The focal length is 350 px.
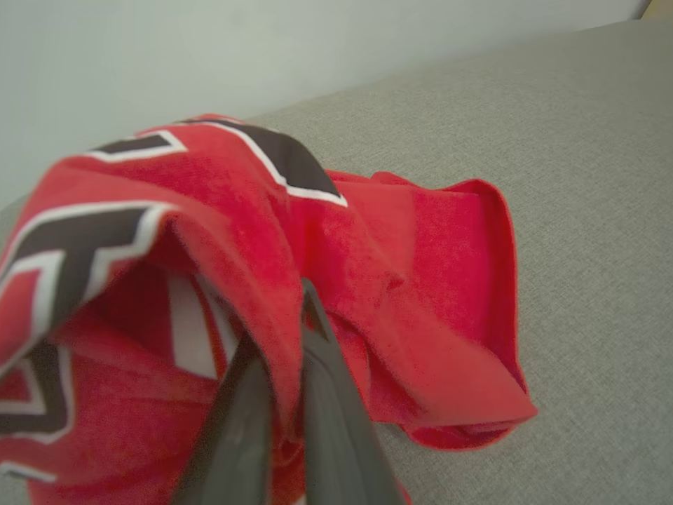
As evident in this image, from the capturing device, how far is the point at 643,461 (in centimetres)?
14.3

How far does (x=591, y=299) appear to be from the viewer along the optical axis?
0.190 meters

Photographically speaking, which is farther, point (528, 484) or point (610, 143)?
point (610, 143)

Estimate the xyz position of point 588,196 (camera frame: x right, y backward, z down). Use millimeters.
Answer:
(162, -237, -36)

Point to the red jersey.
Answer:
(399, 280)

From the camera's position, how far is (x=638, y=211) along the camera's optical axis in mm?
232

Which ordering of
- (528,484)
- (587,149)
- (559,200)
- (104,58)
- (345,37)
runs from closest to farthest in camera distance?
(528,484) < (559,200) < (587,149) < (104,58) < (345,37)

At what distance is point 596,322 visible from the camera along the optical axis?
18.2 cm

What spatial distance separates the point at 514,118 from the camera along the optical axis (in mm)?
293

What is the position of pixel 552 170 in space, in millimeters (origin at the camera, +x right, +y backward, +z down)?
(148, -252, -56)

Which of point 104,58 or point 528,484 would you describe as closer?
point 528,484

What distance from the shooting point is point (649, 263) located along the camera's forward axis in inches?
8.10

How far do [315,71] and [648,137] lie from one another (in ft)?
1.128

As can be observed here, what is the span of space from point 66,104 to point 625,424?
19.84 inches

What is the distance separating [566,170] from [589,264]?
8.2 centimetres

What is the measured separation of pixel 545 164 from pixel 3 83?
0.474 m

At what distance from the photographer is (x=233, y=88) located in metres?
0.413

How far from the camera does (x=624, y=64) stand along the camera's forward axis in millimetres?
375
